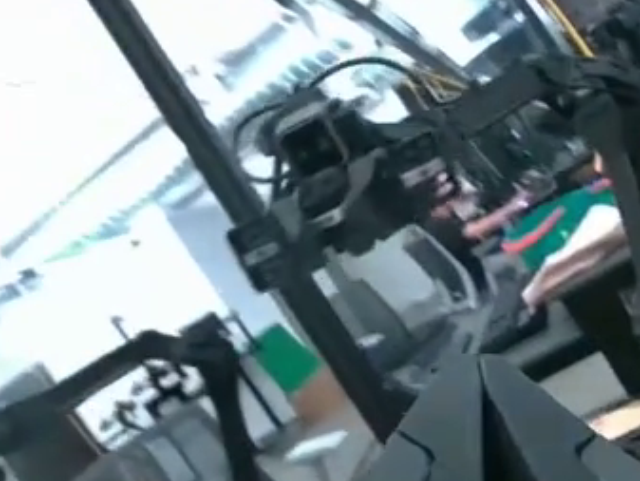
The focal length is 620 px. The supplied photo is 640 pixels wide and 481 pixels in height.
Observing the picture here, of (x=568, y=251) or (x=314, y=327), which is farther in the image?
(x=568, y=251)

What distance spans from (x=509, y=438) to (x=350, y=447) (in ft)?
6.070

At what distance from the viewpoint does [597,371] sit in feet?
3.258

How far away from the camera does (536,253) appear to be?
111.7cm

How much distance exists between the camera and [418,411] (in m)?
0.079

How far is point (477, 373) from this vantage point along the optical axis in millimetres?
93

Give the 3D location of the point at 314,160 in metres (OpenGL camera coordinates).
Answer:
(-0.002, 0.062, -0.496)

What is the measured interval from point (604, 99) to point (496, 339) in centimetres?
65.6

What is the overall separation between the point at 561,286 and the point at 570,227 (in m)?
0.163

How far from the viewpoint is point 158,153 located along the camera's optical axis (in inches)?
155.87

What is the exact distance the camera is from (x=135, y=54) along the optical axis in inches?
30.50

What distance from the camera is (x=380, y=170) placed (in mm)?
453

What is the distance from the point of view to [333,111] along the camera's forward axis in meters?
0.488

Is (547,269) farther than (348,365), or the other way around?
(547,269)

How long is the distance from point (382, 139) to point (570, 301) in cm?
68.9

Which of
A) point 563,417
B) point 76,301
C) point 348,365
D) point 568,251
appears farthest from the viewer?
point 76,301

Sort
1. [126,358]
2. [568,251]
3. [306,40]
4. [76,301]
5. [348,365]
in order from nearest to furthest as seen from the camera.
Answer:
[348,365]
[126,358]
[568,251]
[306,40]
[76,301]

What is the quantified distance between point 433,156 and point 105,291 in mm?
3664

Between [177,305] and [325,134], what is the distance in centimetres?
364.9

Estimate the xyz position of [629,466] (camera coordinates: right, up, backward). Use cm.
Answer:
(3.3, -2.4, -6.0)

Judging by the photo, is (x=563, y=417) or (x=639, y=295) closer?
(x=563, y=417)

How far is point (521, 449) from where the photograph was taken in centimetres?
6.9

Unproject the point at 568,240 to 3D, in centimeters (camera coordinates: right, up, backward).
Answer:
(46.3, 0.1, -109.4)
